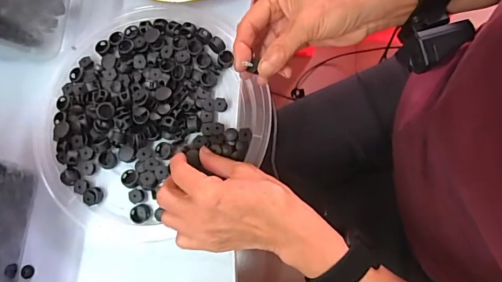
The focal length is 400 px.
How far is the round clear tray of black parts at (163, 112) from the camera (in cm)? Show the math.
Opposite edges: (61, 208), (266, 85)
Physical span ≈ 24.2 cm
Span in pixels = √((266 - 61)² + (208 - 85)²) = 239 px
Distance from the camera = focal length · physical span / span in pixels = 400 · 24.2 / 239 = 40.5 cm
